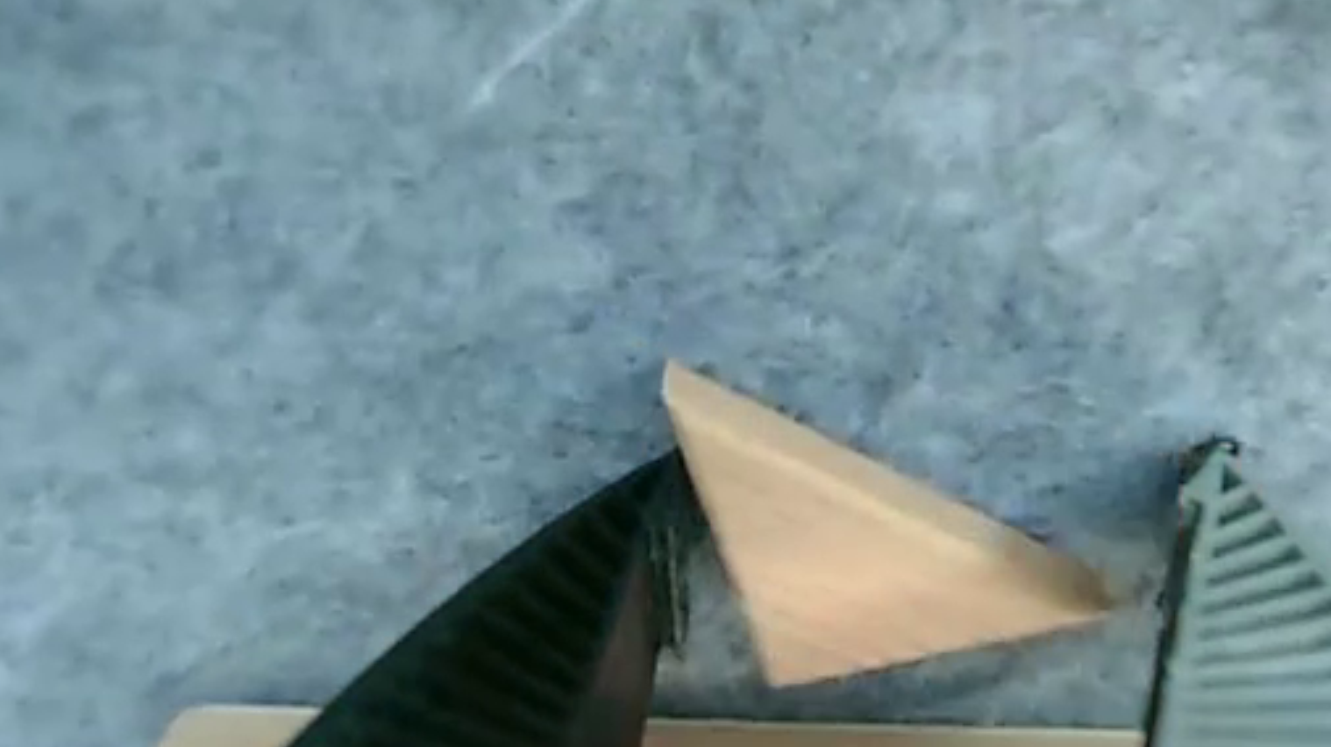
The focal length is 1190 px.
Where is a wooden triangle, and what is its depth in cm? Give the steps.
Position in the image: (861, 572)
Endpoints: (791, 681), (894, 472)
Apparent size = √((894 - 791)² + (681 - 472)²) = 233 px
Physical size ≈ 2.2 cm
Distance = focal length · physical size / apparent size = 1190 · 2.2 / 233 = 11.2 cm
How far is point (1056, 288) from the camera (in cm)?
10.8
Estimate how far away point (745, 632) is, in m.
0.125
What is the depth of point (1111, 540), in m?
0.119
